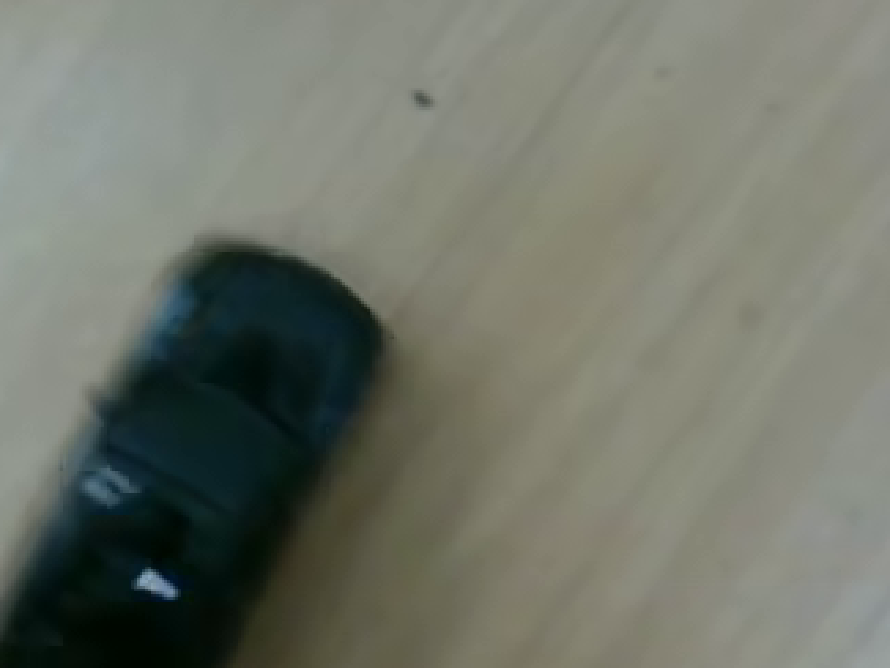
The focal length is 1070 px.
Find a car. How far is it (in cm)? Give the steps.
Location: (176, 516)
Edge pixels: (68, 462), (267, 572)
Size in pixels = √((267 - 68)² + (572 - 462)²) = 227 px
True size ≈ 2.7 cm
Depth = focal length · true size / size in pixels = 1070 · 2.7 / 227 = 12.7 cm
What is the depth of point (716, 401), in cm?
12.9
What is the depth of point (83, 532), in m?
0.124
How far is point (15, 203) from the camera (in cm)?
14.0
